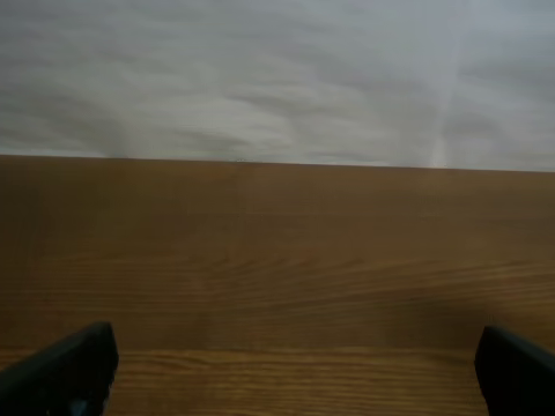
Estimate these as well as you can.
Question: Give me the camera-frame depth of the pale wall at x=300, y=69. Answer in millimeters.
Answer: Looks like 584 mm.

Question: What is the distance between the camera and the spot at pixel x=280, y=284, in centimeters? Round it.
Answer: I'd estimate 38 cm.

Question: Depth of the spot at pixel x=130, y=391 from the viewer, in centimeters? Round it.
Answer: About 28 cm.

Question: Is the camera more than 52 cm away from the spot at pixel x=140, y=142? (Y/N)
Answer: Y

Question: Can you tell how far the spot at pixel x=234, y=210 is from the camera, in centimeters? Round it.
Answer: About 51 cm.

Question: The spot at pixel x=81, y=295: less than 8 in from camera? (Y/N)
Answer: N

